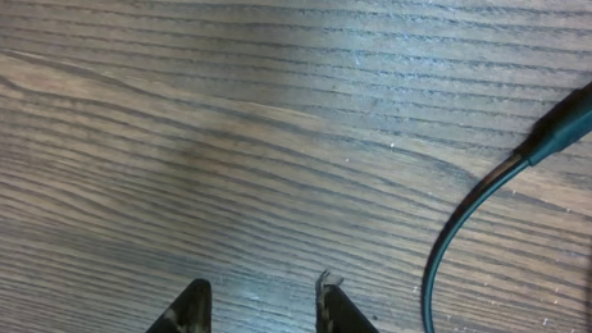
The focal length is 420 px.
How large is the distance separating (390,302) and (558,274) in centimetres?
7.3

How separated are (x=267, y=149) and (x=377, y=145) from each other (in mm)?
46

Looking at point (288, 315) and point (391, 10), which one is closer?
point (391, 10)

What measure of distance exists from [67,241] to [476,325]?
7.37 inches

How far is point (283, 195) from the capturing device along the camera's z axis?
18.0cm

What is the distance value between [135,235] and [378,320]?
0.115m

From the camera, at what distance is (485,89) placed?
0.569ft

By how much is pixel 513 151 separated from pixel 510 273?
0.054 meters

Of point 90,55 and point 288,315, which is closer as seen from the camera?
point 90,55

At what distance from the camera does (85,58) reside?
0.169 m

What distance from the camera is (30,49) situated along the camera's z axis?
168mm

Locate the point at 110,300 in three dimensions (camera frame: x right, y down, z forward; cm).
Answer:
(-8.5, 6.2, 18.7)

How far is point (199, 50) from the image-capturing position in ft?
0.556

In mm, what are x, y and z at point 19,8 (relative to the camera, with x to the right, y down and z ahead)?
(-116, -67, 165)

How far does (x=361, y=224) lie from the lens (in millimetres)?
183

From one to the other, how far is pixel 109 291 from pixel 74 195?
0.154 feet

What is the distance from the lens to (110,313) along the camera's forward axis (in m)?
0.188

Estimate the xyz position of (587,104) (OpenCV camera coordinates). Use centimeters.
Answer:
(11.1, -2.4, 16.4)

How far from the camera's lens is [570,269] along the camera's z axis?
0.187 meters

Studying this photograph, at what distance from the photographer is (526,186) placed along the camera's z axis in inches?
7.12
